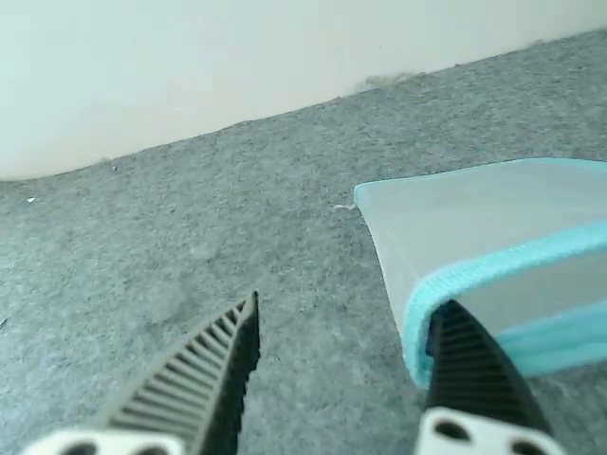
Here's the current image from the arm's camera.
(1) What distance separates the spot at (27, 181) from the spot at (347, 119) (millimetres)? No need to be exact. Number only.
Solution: 336
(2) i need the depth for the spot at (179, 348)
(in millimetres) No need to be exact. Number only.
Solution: 99
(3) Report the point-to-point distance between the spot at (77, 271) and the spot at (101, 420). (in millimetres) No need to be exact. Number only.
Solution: 279
